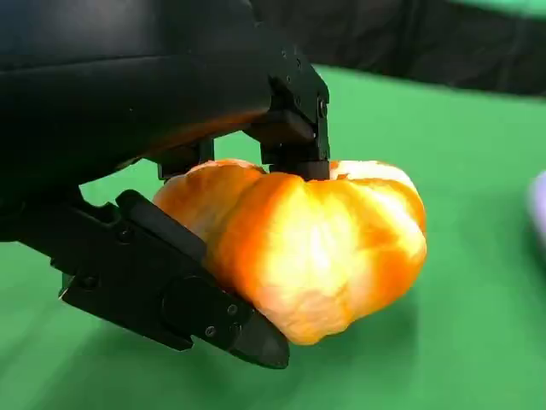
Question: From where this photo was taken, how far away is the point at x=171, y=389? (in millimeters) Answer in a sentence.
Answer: Relative to the camera, the point at x=171, y=389 sits at a depth of 131 mm.

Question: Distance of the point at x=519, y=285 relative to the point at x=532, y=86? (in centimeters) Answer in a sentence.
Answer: The direct distance between the point at x=532, y=86 and the point at x=519, y=285 works out to 83.4 cm.

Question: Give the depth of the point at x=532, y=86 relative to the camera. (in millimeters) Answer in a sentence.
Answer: In camera coordinates, the point at x=532, y=86 has a depth of 781 mm.

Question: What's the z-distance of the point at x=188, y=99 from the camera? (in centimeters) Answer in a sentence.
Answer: The distance between the lens and the point at x=188, y=99 is 6.8 cm.

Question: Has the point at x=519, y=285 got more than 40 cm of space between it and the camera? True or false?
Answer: false

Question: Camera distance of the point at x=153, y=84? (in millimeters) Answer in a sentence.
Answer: The z-distance from the camera to the point at x=153, y=84 is 62 mm.

